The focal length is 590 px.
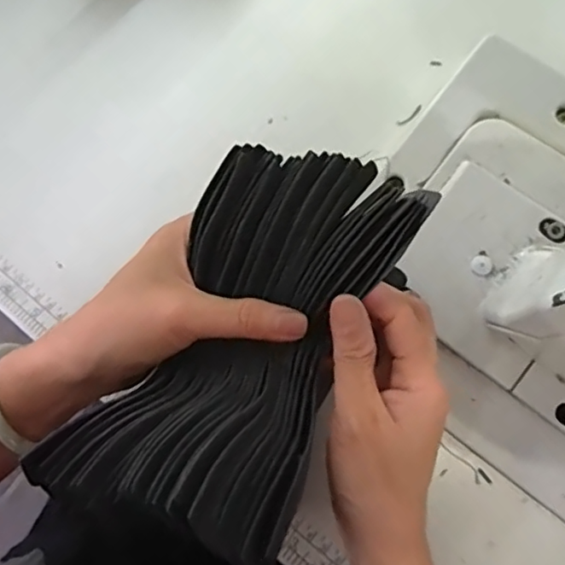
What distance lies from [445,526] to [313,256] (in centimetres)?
18.3

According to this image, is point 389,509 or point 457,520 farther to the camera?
point 457,520

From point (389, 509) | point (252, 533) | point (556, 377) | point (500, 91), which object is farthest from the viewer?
point (500, 91)

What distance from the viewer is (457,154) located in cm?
37.5

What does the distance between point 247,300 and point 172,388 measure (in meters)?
0.053

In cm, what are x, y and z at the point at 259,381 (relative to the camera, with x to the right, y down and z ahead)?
(-1.1, 4.6, 27.5)

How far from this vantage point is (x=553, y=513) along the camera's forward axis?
1.078 ft

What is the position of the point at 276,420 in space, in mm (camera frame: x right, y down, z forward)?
(-3, 61, 259)

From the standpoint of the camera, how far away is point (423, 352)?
271mm

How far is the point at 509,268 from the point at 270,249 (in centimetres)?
15.8

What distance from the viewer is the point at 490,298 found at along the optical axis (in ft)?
1.124

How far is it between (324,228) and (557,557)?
0.228m

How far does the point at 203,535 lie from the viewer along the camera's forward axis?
217mm

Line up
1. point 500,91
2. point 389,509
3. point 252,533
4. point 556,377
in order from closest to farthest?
point 252,533, point 389,509, point 556,377, point 500,91

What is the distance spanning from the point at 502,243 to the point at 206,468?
0.729 ft

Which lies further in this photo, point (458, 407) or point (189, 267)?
point (458, 407)

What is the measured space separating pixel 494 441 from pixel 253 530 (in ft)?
0.578

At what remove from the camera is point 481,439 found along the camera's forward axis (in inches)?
13.46

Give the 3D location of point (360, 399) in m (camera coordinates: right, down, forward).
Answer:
(0.035, 0.052, 0.261)

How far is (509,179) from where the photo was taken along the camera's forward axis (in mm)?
365

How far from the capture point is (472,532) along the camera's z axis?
1.093 feet

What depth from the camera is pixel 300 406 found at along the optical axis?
0.271 m

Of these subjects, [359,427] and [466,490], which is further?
[466,490]
